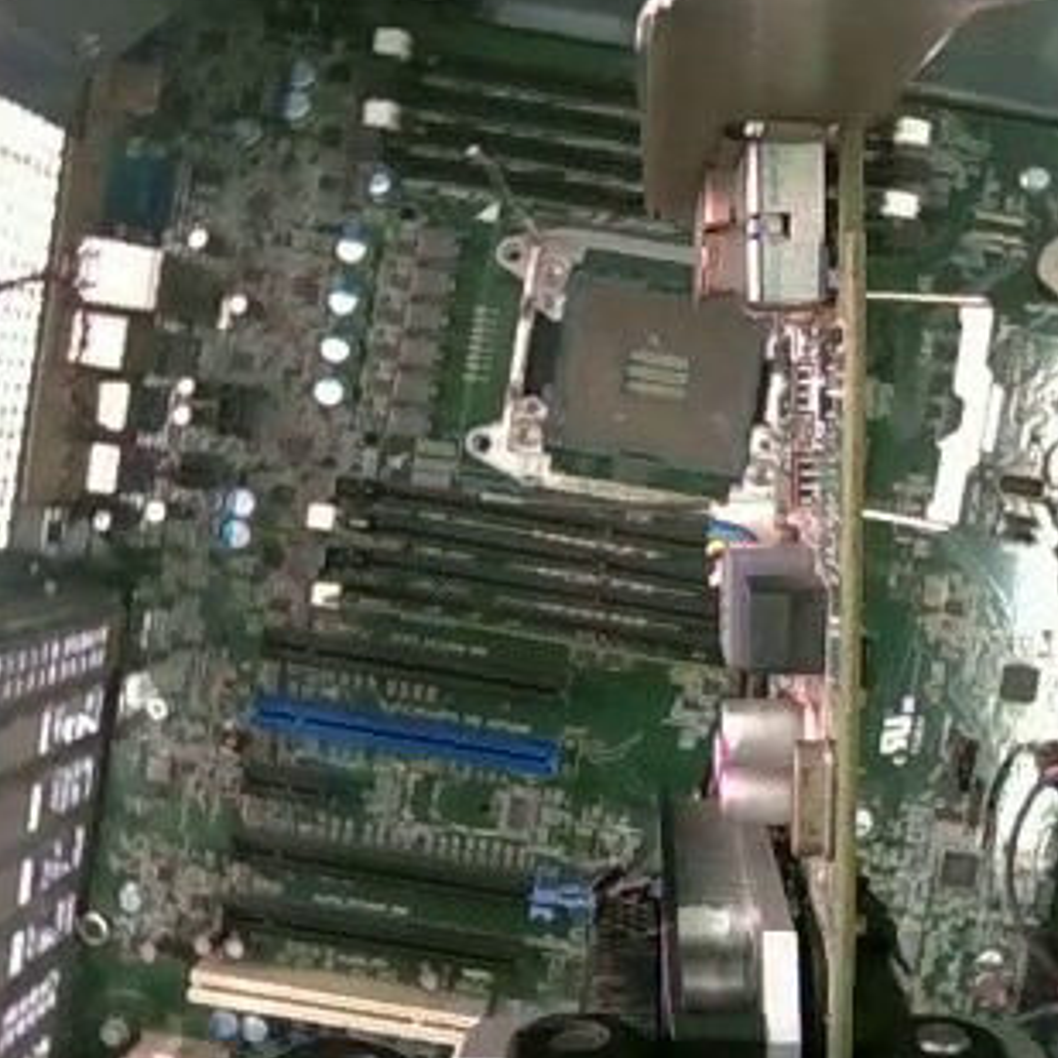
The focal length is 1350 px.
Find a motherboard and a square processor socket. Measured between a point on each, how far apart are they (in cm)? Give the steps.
Motherboard: pixel (426, 470), depth ≈ 39.5 cm
Square processor socket: pixel (655, 374), depth ≈ 39.2 cm
Difference in the image plane ≈ 7.3 cm
Depth difference = 39.5 − 39.2 = 0.3 cm
Total distance = √(difference in the image plane² + depth difference²) = √(7.3² + 0.3²) = 7.3 cm
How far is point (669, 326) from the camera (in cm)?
39.1
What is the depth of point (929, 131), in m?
0.378
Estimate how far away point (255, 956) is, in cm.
40.2
